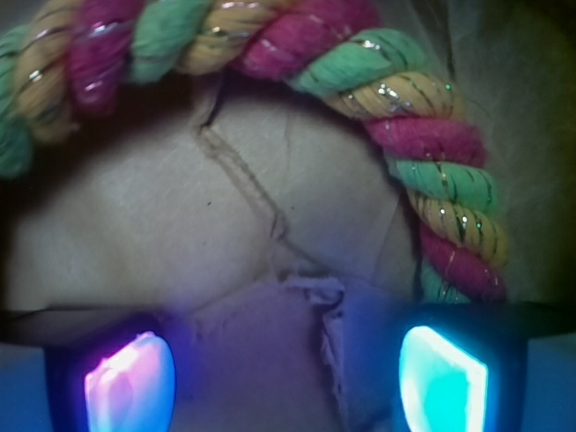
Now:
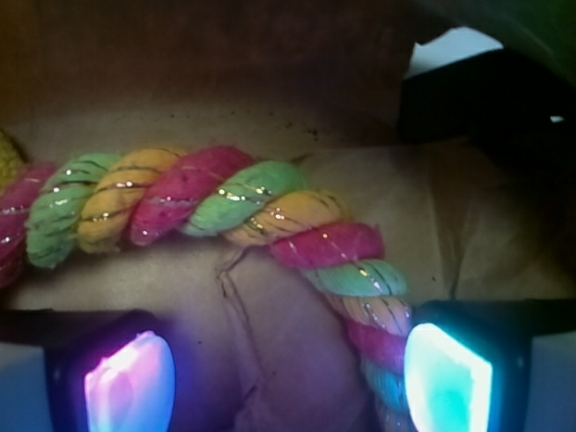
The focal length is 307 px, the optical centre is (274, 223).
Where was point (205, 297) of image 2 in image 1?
[195, 159]
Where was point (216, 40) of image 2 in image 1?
out of view
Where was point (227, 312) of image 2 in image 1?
[225, 166]
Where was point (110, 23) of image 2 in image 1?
out of view
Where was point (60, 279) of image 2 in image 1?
[43, 201]
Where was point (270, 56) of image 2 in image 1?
out of view
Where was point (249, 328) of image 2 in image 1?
[254, 174]
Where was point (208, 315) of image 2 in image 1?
[207, 176]
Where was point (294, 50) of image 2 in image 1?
out of view
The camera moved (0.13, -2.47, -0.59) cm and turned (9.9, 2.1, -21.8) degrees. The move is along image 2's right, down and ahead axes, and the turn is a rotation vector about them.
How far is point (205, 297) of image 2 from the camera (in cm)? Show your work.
Same point in image 1: (195, 159)
Lens distortion: small
With the camera's turn undone = (195, 159) rotated by (-9.9, -2.1, 21.8) degrees = (205, 185)
Parallax in y = 185 - 297 = -112 px
Pixels from centre = 185 - 223 = -38 px
Depth = (focal length * move down - pixels from centre * move ahead) / parallax = (307 * (-2.47) - (-38) * (-0.59)) / (-112) = (-758.29 - 22.42) / (-112) = -780.71 / (-112) = 7.0 cm
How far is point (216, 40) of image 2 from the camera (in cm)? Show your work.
Same point in image 1: out of view, so can't triangulate
Depth by eye: about 7.0 cm
